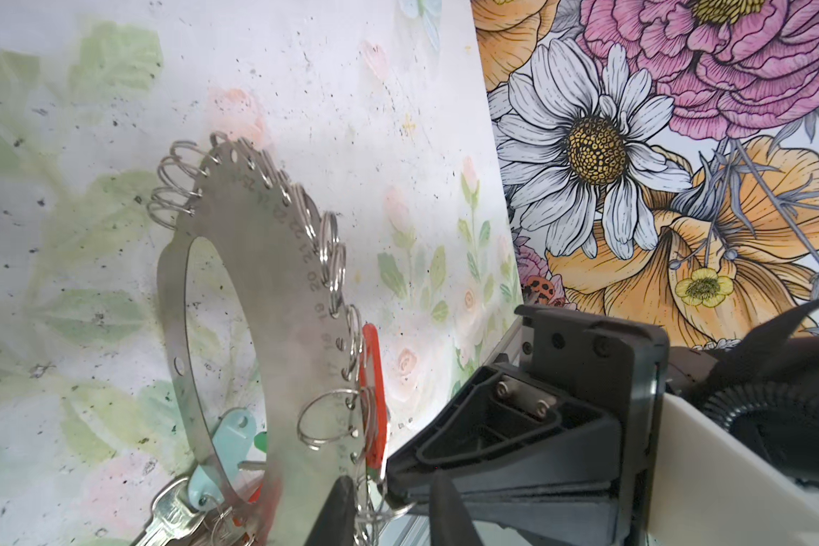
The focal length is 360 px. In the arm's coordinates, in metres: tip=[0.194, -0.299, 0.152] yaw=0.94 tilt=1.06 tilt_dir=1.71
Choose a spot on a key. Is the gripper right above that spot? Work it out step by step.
Key: at (175, 519)
Where the gripper would land: (164, 436)
Error right in the picture ~ 0.010 m
Error up in the picture ~ -0.037 m
Picture right, in the arm's axes = (cos(yaw), sin(yaw)) = (cos(0.94), sin(0.94)) = (0.590, 0.808)
Picture up, in the arm's axes = (-sin(yaw), cos(yaw)) = (-0.808, 0.590)
Move = error right * picture right + error up * picture up = 0.010 * (0.590, 0.808) + (-0.037) * (-0.808, 0.590) = (0.036, -0.014) m
Goal = tip + move = (0.194, -0.299) + (0.036, -0.014) = (0.230, -0.313) m
Length of the move = sqrt(0.036**2 + (-0.014)**2) = 0.039 m
Lined up (within 0.02 m)? 0.039 >= 0.02, so no
